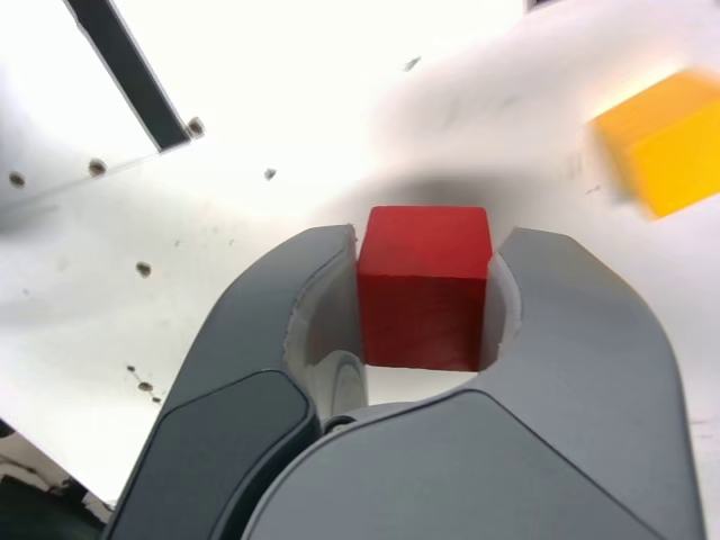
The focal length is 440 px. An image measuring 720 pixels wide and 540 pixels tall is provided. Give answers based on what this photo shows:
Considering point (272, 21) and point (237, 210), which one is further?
point (237, 210)

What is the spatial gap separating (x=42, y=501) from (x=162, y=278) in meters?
1.339

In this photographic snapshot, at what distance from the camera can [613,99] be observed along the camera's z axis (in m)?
0.199

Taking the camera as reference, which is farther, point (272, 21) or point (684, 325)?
point (684, 325)

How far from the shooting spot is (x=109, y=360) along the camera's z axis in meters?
0.328

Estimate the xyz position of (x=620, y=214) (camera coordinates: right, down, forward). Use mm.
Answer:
(139, -30, 230)

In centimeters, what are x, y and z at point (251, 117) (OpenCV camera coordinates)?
(-5.2, -7.6, 21.6)

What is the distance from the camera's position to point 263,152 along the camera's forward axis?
22.6 centimetres

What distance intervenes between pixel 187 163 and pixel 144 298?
10.7cm

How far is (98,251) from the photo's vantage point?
270 millimetres

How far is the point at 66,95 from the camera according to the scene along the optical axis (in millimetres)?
216

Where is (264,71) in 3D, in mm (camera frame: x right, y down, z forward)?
(-43, -93, 203)

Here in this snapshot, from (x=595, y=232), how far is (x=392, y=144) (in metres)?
0.121

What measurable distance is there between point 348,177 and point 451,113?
60 millimetres

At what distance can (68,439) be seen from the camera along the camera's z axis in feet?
1.288

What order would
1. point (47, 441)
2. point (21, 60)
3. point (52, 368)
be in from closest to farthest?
point (21, 60)
point (52, 368)
point (47, 441)

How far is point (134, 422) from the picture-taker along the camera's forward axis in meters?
0.370

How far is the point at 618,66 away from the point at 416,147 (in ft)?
0.308

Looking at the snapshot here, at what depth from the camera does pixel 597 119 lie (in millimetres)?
202

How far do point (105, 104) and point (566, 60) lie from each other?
22.0cm

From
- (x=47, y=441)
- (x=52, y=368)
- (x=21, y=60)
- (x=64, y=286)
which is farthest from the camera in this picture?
(x=47, y=441)

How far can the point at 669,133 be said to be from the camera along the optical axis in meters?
0.168

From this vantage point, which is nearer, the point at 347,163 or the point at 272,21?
the point at 272,21
